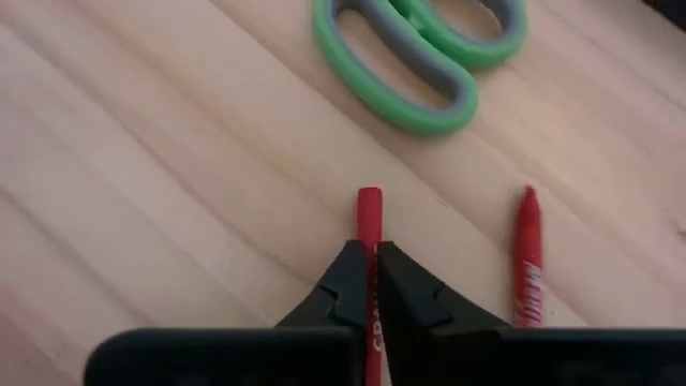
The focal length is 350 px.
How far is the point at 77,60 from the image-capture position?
12.2 centimetres

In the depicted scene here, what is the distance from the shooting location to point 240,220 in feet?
0.374

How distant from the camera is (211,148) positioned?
119 millimetres

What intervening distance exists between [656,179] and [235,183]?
0.155 m

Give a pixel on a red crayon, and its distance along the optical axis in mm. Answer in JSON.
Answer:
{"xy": [369, 220], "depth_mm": 111}

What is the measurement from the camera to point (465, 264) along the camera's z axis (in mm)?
117

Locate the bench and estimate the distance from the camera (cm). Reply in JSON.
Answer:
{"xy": [139, 193], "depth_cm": 11.3}

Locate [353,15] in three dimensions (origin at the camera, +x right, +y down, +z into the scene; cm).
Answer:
(0.5, -7.0, 13.4)

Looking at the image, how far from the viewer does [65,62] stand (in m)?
0.122

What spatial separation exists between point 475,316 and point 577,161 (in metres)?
0.098

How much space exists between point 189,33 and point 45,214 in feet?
0.258

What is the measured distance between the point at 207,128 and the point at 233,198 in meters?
0.027

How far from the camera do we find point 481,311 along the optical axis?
0.215ft

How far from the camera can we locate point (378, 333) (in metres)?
0.104

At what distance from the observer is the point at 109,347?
0.116 feet

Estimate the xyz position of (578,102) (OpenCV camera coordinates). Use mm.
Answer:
(94, -37, 136)
